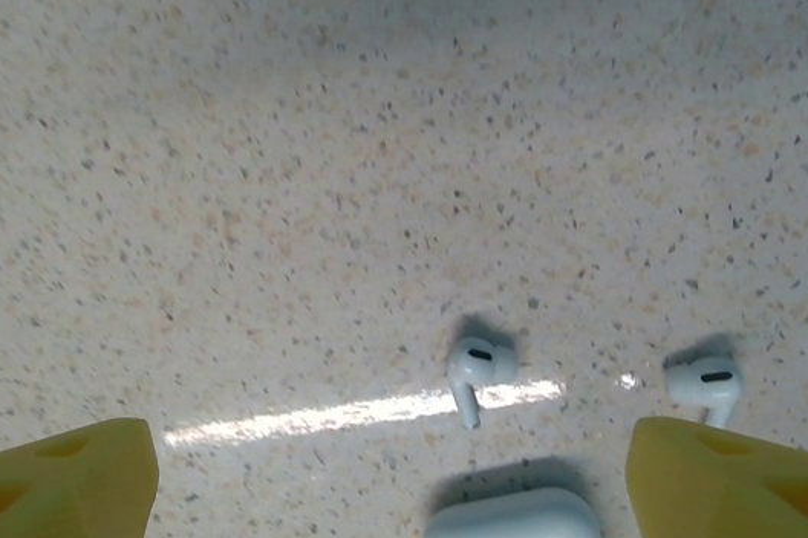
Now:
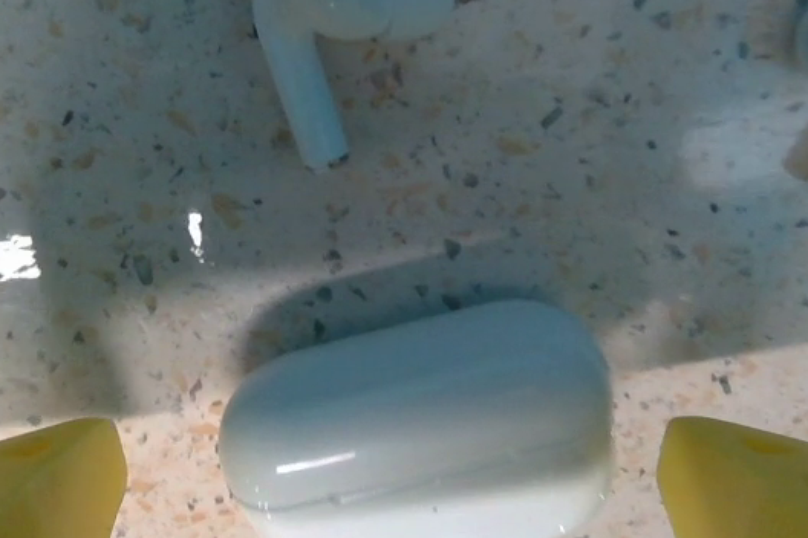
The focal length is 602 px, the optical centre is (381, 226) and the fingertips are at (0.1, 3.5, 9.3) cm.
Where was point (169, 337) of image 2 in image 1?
[398, 494]
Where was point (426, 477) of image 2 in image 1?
out of view
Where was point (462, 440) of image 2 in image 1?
out of view
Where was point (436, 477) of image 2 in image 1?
out of view
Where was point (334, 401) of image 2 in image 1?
[470, 528]
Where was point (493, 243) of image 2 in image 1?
[543, 459]
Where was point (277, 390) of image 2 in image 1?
[444, 524]
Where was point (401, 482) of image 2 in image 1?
out of view
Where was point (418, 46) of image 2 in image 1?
[507, 381]
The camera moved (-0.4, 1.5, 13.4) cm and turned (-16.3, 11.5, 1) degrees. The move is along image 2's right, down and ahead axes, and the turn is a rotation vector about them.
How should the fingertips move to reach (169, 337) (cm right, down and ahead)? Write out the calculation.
In image 1: (398, 494)
Lens distortion: small
Without the rotation = (398, 494) rotated by (16.3, -11.5, -1) degrees = (282, 310)
Disparity in x = 282 - 169 = 113 px
Pixels from centre = 282 - 381 = -99 px
Depth = (focal length × move right - pixels from centre × move ahead) / disparity = (602 × (-0.4) - (-99) × 13.4) / 113 = (-240.8 - (-1326.6)) / 113 = 1085.8 / 113 = 9.6 cm
Right of the camera = (x - centre x) × depth / focal length = (169 - 381) × 9.6 / 602 = -3.4 cm
Down from the camera = (y - centre y) × depth / focal length = (337 - 226) × 9.6 / 602 = 1.8 cm
Offset = (right, down, depth) - fingertips = (-3.4, 1.8, 9.6) - (0.1, 3.5, 9.3) = (-3.5, -1.7, 0.3) cm
Between the fingers? maybe
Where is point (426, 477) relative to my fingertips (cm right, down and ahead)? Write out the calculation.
In image 1: out of view, so can't triangulate
Depth ≈ 8.7 cm
Right of the camera = (x - centre x) × depth / focal length = (426 - 381) × 8.7 / 602 = 0.7 cm
Down from the camera = (y - centre y) × depth / focal length = (477 - 226) × 8.7 / 602 = 3.6 cm
Offset = (right, down, depth) - fingertips = (0.7, 3.6, 8.7) - (0.1, 3.5, 9.3) = (0.6, 0.1, -0.6) cm
Between the fingers? yes
